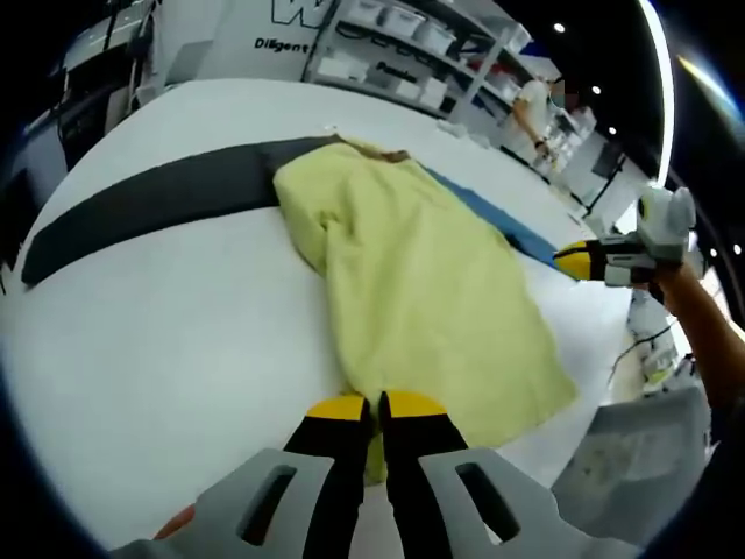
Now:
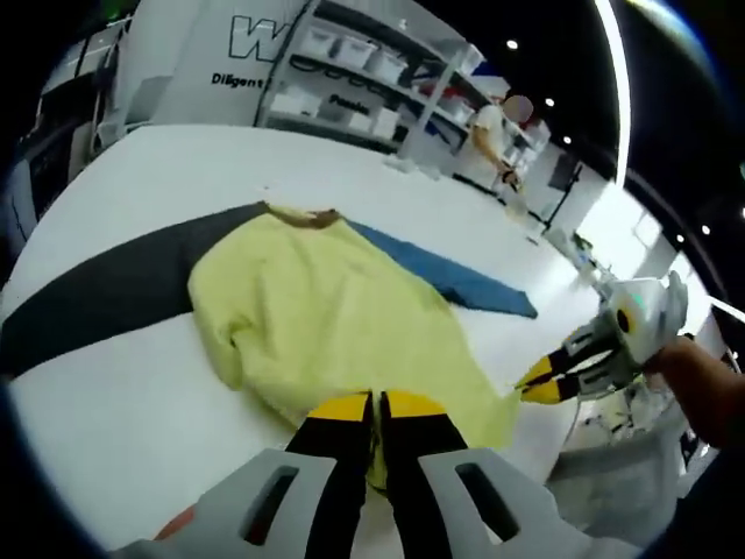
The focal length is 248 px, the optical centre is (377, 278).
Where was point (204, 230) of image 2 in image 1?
[282, 148]
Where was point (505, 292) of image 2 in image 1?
[553, 252]
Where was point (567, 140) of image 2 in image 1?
[612, 131]
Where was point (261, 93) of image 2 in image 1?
[306, 58]
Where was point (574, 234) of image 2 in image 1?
[613, 227]
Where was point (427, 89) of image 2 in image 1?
[475, 63]
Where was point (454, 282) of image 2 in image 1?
[511, 230]
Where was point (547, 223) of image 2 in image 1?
[589, 208]
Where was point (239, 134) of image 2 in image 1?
[290, 88]
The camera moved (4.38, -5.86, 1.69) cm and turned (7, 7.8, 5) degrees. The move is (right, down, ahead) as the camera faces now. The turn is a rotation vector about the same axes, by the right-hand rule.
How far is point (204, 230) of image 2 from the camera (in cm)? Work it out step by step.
Match in image 1: (282, 148)
Lens distortion: too large to triangulate
Estimated depth: about 25.1 cm
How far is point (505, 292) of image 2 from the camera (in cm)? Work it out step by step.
Match in image 1: (553, 252)
Lens distortion: too large to triangulate
Estimated depth: about 46.3 cm
